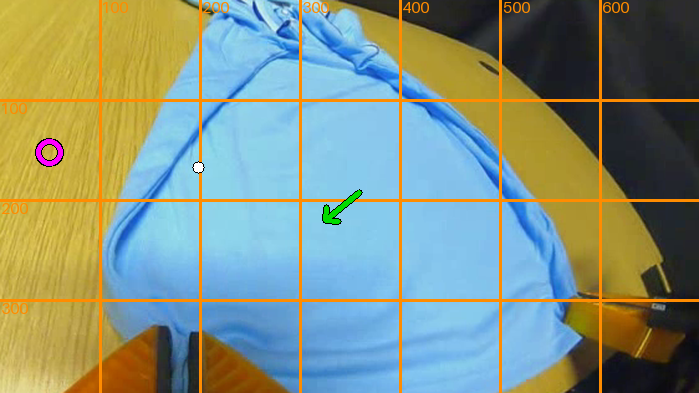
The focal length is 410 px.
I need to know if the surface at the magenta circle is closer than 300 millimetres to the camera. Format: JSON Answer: {"value": true}
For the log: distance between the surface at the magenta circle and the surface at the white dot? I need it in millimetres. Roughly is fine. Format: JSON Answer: {"value_mm": 86}
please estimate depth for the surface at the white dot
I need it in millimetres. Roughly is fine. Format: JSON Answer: {"value_mm": 209}
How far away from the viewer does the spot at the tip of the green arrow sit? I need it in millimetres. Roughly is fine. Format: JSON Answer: {"value_mm": 223}
